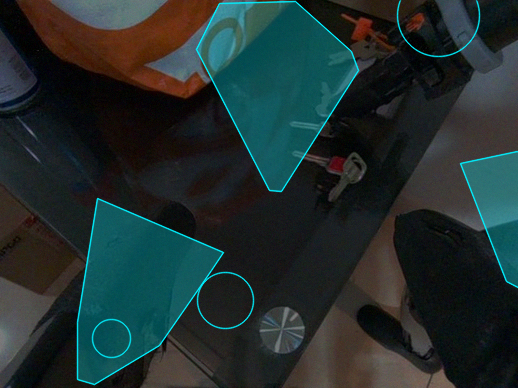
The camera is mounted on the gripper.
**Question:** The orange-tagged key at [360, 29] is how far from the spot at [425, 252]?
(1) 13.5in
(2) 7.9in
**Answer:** 1

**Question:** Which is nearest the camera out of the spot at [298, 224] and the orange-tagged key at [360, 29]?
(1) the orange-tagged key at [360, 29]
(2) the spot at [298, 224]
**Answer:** 2

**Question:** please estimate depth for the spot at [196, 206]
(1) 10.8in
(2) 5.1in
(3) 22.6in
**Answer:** 1

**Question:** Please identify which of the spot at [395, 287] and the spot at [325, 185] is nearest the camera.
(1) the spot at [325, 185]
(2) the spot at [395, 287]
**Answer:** 1

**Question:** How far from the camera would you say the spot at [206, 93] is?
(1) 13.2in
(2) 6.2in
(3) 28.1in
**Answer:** 1

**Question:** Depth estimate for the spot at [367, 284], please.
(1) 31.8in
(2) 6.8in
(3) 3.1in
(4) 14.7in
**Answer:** 1

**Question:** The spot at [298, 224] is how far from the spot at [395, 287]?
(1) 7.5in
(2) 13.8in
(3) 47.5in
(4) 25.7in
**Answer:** 4

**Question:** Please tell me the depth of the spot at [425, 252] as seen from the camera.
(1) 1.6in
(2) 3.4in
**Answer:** 2

